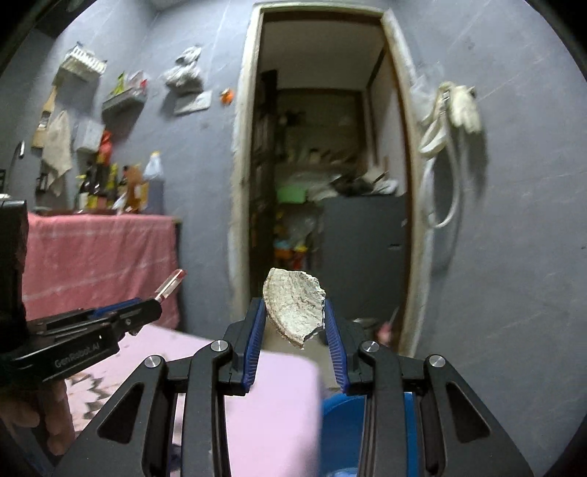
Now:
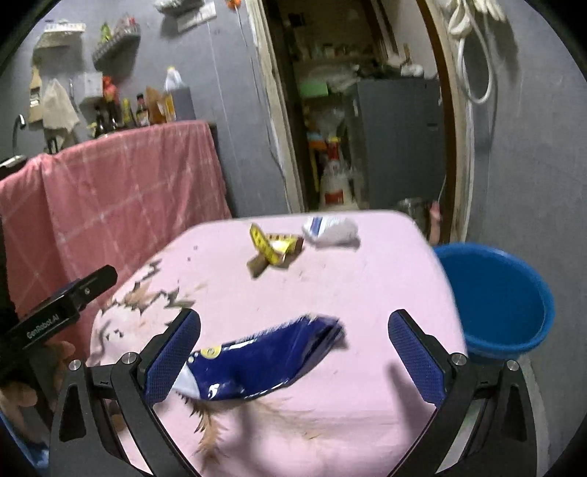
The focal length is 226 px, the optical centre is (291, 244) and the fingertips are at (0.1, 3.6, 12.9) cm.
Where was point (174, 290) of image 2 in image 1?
[99, 378]
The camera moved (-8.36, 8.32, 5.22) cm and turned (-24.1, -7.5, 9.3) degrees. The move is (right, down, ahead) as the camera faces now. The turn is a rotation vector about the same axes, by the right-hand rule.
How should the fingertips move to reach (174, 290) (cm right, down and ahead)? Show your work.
Match in image 1: (99, 378)
Lens distortion: too large to triangulate
Depth by eye ≈ 26.8 cm
Right of the camera ≈ -15.6 cm
Down from the camera ≈ 6.1 cm
Offset = (right, down, depth) - fingertips = (-15.6, 6.1, 26.8) - (0.1, 3.6, 12.9) = (-15.7, 2.5, 13.9) cm
Is that point where the fingertips would close? no
